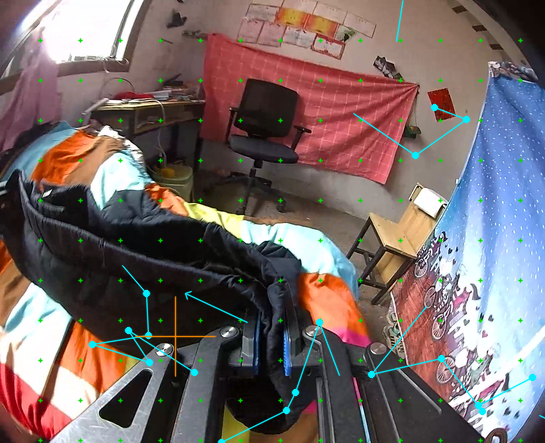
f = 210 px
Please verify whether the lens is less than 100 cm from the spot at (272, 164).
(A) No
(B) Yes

(A) No

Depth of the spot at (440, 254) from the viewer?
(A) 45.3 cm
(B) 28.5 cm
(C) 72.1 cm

(C) 72.1 cm

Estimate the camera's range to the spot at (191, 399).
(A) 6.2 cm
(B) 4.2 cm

(B) 4.2 cm

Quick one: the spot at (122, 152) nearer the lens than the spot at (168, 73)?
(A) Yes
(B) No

(A) Yes

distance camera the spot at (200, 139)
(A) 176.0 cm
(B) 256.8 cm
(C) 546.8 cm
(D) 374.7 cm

(A) 176.0 cm

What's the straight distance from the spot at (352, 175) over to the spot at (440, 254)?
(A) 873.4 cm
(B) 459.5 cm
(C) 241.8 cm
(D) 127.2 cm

(D) 127.2 cm

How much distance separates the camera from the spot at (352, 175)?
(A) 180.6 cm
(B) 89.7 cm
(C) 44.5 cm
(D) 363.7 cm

(A) 180.6 cm

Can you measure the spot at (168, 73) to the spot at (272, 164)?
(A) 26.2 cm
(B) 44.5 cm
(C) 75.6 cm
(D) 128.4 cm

(D) 128.4 cm

